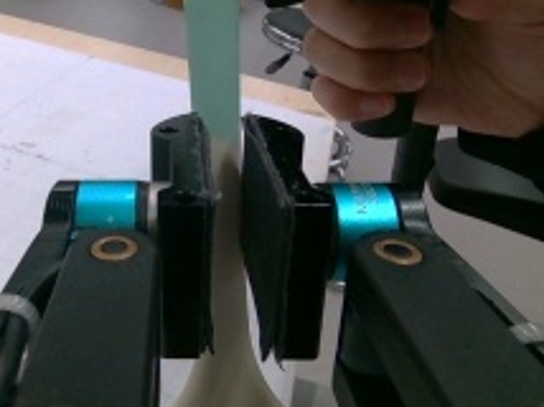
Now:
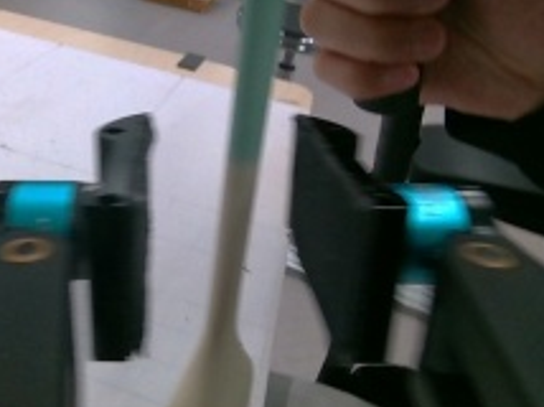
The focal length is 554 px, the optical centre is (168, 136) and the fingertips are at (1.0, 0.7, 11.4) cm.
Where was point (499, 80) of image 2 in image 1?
[504, 103]
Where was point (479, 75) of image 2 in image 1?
[485, 98]
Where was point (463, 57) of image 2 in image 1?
[472, 83]
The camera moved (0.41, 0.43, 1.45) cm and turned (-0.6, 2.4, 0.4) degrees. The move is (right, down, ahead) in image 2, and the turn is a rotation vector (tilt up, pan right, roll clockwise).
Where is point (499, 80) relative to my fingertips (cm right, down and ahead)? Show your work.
Match in image 1: (504, 103)
Lens distortion: too large to triangulate
Depth ≈ 21.3 cm
Right of the camera ≈ 12.9 cm
Down from the camera ≈ -2.2 cm
Offset = (right, down, depth) − fingertips = (12.9, -2.2, 21.3) − (1.0, 0.7, 11.4) = (11.9, -2.9, 9.9) cm
If I closed now, would that point be between the fingertips? no
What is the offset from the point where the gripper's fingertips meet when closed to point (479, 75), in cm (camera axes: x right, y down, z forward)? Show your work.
Match in image 1: (485, 98)
Lens distortion: too large to triangulate
Depth ≈ 21.2 cm
Right of the camera = (x − centre x) × depth ÷ focal length = (479 − 168) × 21.2 ÷ 554 = 11.9 cm
Down from the camera = (y − centre y) × depth ÷ focal length = (75 − 136) × 21.2 ÷ 554 = -2.3 cm
Offset = (right, down, depth) − fingertips = (11.9, -2.3, 21.2) − (1.0, 0.7, 11.4) = (10.9, -3.0, 9.8) cm
If I closed now, would that point be between the fingertips? no
